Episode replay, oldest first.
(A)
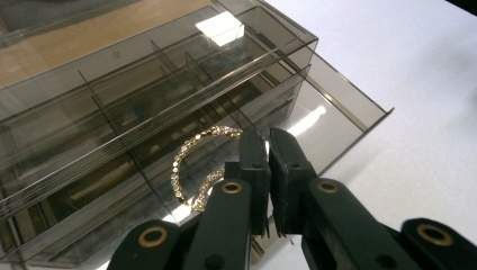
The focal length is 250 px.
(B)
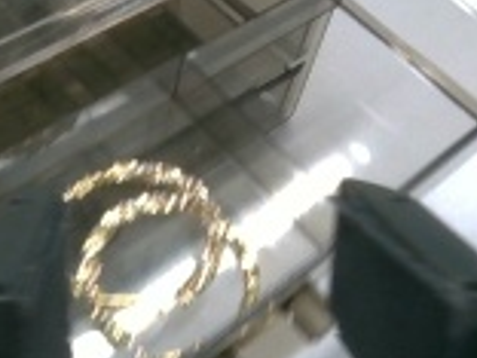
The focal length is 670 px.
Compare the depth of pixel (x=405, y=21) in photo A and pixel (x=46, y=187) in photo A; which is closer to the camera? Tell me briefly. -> Looks like pixel (x=46, y=187) in photo A.
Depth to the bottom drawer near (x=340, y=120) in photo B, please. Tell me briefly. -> Depth: 29.7 cm.
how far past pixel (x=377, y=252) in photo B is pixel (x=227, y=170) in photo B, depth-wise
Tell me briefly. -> Just about 18.2 cm.
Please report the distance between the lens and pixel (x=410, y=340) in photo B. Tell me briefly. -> Pixel (x=410, y=340) in photo B sits about 8.2 cm away.
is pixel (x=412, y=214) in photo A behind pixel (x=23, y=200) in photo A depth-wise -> yes
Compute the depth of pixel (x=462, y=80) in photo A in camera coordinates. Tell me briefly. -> It's roughly 31.1 cm from the lens.
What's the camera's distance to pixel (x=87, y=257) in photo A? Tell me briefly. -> Close to 18.9 cm.
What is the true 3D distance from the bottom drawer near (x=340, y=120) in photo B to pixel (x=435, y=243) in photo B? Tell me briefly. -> 21.5 cm or so.
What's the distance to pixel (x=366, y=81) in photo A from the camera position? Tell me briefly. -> About 30.4 cm from the camera.
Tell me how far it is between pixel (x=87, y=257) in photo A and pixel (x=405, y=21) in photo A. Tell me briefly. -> 49.4 cm or so.
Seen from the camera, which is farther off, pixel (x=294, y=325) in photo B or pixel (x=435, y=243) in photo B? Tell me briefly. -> That would be pixel (x=294, y=325) in photo B.
